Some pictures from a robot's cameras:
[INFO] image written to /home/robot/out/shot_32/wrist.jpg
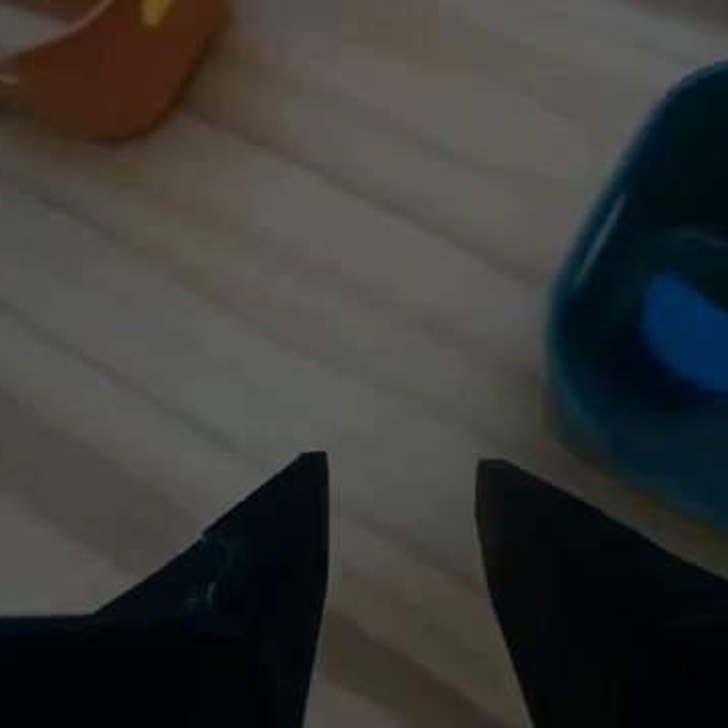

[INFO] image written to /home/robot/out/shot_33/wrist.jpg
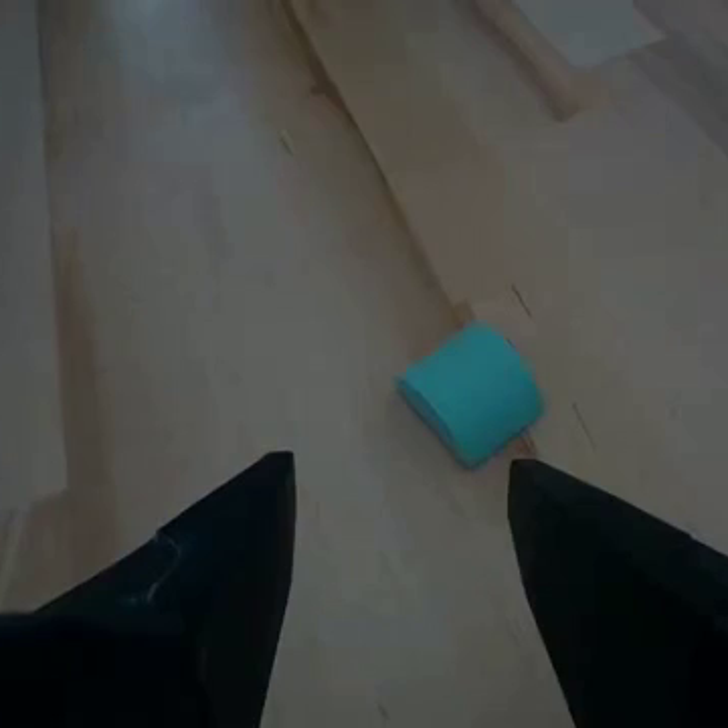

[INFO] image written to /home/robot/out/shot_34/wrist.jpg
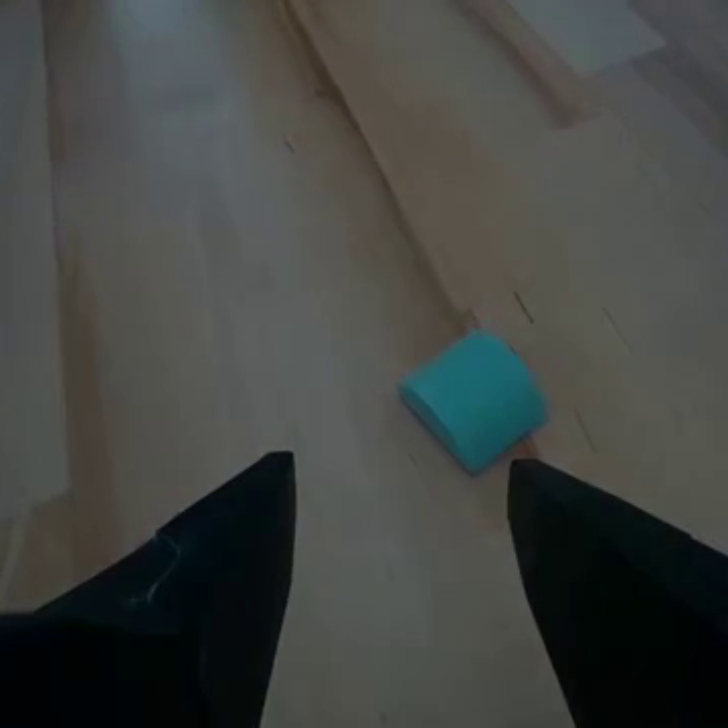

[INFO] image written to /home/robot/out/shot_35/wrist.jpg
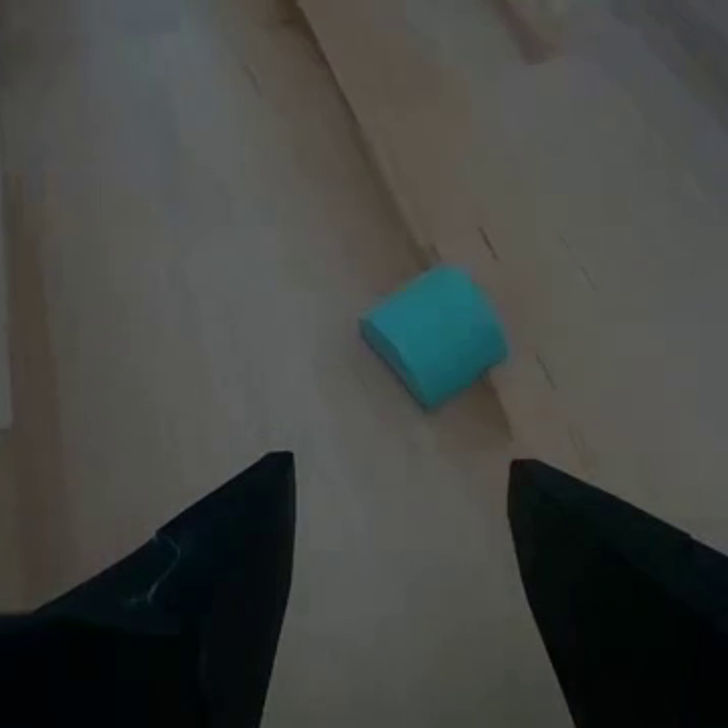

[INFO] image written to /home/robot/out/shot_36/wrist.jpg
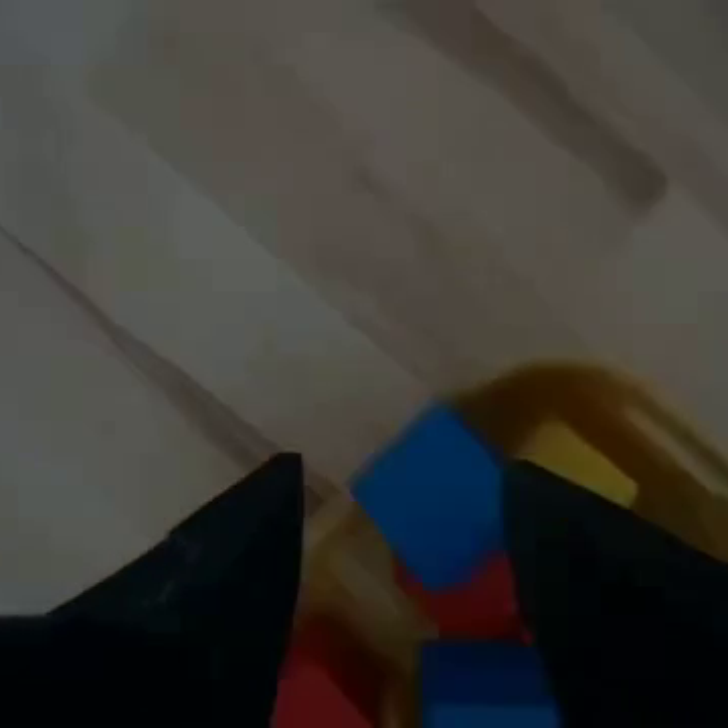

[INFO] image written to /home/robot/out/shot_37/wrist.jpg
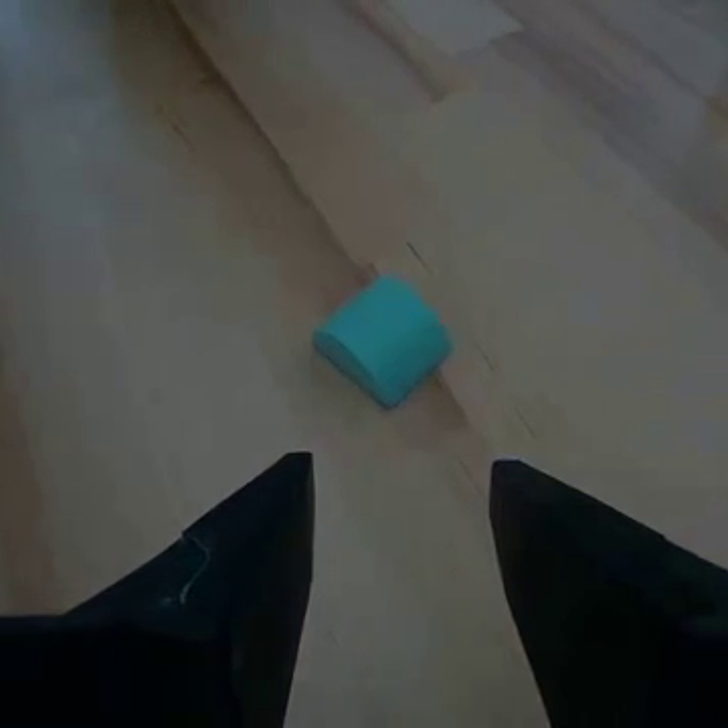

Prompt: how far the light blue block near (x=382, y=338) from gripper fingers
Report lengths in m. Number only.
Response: 0.095

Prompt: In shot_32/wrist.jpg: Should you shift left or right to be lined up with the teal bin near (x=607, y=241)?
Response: right

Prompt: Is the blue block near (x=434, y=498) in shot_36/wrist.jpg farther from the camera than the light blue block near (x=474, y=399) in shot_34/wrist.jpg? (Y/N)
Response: N.

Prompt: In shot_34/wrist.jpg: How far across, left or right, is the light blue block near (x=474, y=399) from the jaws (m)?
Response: right 0.024

